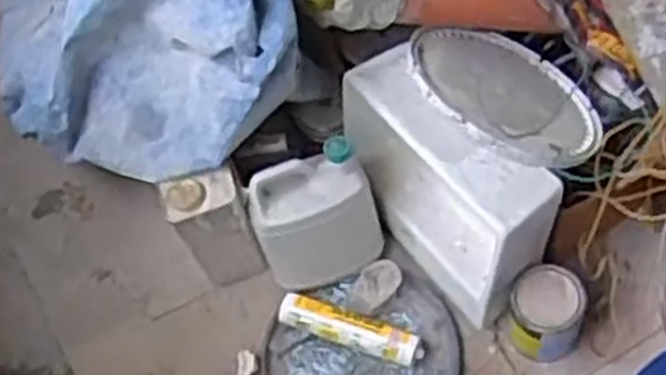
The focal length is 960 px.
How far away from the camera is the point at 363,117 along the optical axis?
4.720 ft

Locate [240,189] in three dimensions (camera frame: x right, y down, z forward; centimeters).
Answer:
(-12.9, 0.3, 136.5)

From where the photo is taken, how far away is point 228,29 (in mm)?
1192

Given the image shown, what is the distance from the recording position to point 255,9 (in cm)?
120.9

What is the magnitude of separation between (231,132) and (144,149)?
0.16 metres

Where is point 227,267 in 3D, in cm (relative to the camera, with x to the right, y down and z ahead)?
(-16.3, 12.4, 151.5)

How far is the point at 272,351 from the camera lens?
148.1cm

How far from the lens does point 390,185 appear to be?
1487 millimetres

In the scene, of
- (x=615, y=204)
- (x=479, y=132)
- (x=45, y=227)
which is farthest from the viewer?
(x=45, y=227)

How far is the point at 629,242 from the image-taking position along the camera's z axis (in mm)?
1496

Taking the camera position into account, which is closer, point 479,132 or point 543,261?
point 479,132

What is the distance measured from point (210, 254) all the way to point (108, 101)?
286 millimetres

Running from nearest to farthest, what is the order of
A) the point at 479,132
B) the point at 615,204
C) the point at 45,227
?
the point at 479,132, the point at 615,204, the point at 45,227

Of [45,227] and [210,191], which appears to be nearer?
[210,191]

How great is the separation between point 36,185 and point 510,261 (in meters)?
0.80

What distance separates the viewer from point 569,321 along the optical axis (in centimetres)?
133.9

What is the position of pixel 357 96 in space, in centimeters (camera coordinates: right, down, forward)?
(3.6, -13.3, 140.9)

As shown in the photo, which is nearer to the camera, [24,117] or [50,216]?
[24,117]

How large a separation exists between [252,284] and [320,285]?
110mm

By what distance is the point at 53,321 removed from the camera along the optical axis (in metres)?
1.56

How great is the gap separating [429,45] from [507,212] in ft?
1.11

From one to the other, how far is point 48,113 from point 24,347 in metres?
0.39

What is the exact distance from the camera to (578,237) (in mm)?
1395
